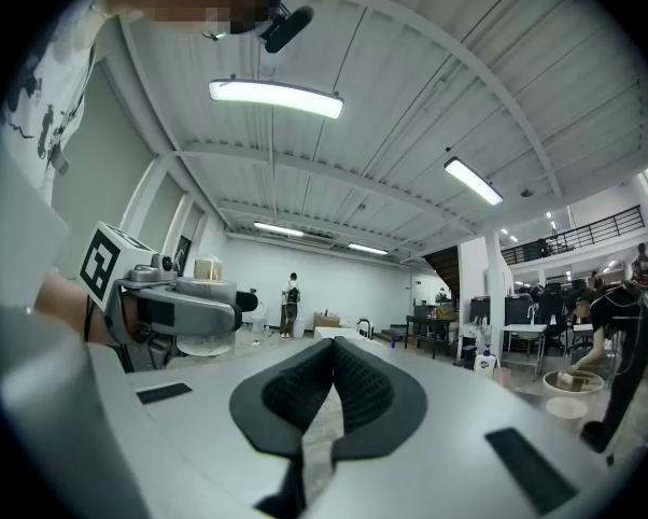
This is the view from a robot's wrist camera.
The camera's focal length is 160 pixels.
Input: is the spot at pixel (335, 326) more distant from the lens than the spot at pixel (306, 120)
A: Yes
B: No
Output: A
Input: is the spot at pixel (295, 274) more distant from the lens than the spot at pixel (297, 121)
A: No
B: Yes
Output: B
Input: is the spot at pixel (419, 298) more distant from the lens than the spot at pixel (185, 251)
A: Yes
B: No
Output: A
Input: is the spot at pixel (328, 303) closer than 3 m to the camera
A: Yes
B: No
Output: B
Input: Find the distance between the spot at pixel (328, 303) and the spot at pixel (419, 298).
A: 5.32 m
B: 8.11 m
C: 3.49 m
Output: C
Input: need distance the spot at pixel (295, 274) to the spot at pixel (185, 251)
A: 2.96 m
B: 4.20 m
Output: A
